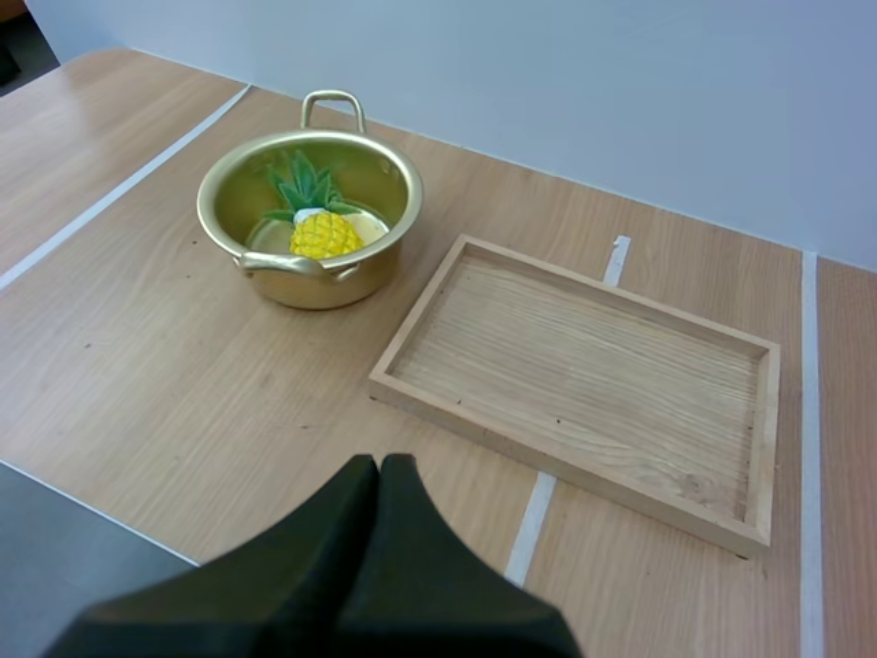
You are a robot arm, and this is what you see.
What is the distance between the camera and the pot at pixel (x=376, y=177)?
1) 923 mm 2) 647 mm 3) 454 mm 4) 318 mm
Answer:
3
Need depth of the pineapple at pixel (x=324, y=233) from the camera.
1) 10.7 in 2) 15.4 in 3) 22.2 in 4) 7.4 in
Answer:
2
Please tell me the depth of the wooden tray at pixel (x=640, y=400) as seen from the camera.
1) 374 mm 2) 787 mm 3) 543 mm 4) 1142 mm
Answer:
1
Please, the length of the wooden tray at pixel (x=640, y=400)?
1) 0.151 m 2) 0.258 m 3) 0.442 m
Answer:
2
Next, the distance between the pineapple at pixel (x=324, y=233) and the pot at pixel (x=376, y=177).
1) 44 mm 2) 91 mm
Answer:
2
